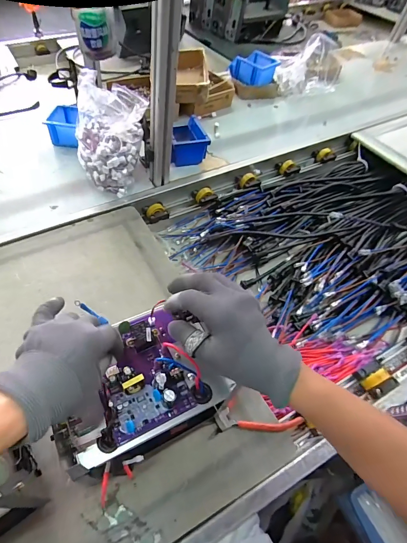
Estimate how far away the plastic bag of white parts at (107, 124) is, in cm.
73.9
